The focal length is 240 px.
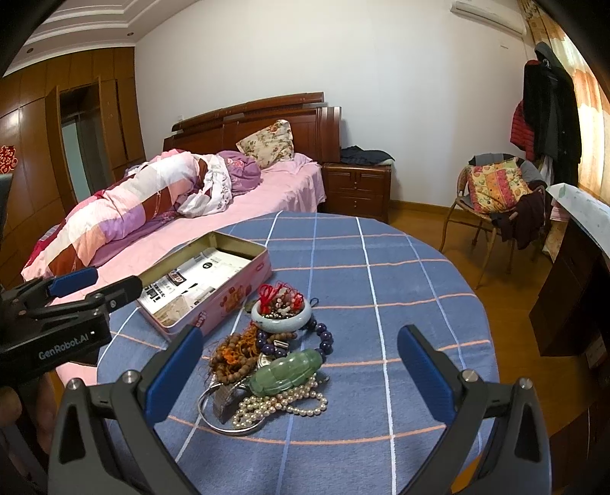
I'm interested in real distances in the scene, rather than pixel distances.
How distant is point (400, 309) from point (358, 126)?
1.918 meters

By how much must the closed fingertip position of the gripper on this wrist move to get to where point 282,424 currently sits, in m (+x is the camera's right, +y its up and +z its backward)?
(-0.015, -0.114, -0.046)

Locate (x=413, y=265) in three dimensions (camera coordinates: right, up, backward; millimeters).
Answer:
(187, -9, -345)

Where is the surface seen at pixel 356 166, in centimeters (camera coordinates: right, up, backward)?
(43.9, 70.1, -161.7)

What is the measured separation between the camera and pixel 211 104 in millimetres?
1947

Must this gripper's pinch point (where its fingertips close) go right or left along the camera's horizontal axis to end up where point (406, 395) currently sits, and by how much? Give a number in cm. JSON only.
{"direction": "right", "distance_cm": 10.5}

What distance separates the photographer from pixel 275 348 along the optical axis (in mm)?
230

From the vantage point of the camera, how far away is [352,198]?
1712mm

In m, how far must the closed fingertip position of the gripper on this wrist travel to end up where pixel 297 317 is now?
0.126

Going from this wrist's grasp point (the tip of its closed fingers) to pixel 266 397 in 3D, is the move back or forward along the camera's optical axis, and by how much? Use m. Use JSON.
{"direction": "forward", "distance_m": 0.057}

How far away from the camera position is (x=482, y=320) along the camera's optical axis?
0.750ft

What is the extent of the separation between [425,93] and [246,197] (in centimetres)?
169.4

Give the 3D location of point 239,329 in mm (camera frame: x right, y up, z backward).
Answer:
(-74, -89, -283)

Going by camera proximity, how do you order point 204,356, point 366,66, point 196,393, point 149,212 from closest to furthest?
point 196,393 < point 204,356 < point 149,212 < point 366,66

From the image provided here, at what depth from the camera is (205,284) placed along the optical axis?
35.8 cm

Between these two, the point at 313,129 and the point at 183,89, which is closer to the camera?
the point at 313,129

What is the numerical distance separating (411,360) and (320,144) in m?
1.874

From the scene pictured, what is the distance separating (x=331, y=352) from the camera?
24.3cm

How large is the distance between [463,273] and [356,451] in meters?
1.414

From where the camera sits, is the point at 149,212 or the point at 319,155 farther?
the point at 319,155

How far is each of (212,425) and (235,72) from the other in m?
2.560

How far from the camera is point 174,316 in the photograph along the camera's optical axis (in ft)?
0.976

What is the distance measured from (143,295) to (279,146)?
1.612 m

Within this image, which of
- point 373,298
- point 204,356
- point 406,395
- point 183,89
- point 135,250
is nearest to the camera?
point 406,395

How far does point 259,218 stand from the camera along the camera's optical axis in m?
0.535

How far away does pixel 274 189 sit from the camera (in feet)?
4.189

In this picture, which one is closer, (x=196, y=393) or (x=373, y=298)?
(x=196, y=393)
